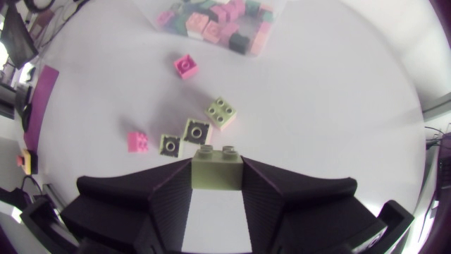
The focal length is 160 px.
**Question:** check: width of the studded green brick at [221, 113] < 2 centimetres? Return JSON.
**Answer:** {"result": false}

**Question:** How much distance separates the camera from the studded green brick at [221, 113], in centimeters? Return JSON.
**Answer:** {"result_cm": 21.2}

